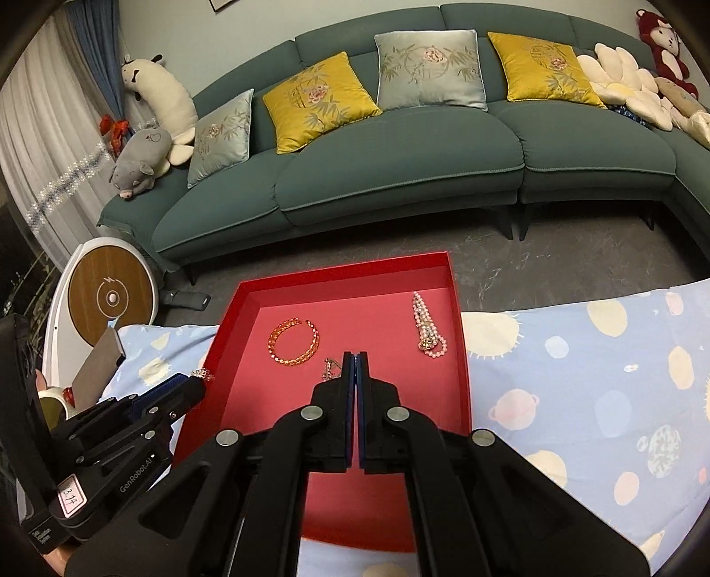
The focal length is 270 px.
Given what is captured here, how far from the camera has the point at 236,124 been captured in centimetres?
95.1

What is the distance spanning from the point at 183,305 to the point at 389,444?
1304 millimetres

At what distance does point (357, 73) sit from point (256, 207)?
0.716m

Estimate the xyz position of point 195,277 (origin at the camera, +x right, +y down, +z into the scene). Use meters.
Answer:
(-0.852, -0.054, 1.277)

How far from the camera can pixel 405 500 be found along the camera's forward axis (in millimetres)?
150

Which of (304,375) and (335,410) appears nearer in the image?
(335,410)

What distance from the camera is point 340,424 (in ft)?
0.262

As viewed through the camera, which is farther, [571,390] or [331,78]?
[331,78]

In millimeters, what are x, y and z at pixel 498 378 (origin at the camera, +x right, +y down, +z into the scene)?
(116, 73, 190)

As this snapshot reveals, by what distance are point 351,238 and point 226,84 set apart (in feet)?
3.664

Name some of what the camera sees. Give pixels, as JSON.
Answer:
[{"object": "gold bracelet", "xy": [293, 341]}, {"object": "pink pearl bracelet", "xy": [427, 331]}, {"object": "red tray", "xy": [461, 377]}]

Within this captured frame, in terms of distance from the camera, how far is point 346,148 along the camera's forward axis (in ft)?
2.342

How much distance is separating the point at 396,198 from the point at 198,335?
553 mm

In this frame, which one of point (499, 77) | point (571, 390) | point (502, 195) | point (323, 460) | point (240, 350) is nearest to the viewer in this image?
point (323, 460)

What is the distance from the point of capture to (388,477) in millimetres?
166

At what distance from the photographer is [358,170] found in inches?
25.79

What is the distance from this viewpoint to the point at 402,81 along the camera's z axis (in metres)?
0.770

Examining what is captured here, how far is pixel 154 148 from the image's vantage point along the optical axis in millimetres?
889
